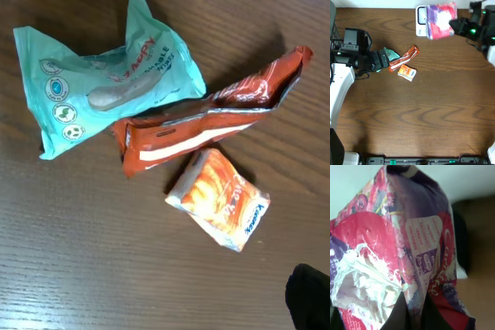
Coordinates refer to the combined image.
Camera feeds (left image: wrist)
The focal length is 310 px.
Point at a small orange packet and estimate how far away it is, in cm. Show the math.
Location: (220, 198)
Edges: (185, 170), (256, 227)
Size in the image = √((256 - 185)² + (227 - 170)²) = 91 px
True size ≈ 7.3 cm
Distance from the camera = focal length × true size / size in the image = 310 × 7.3 / 91 = 24.9 cm
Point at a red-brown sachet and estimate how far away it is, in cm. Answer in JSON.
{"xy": [201, 123], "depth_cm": 21.9}
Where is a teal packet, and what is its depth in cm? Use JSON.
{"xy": [108, 81], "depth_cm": 18.7}
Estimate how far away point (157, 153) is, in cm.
22.0
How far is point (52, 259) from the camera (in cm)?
22.7
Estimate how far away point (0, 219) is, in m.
0.212
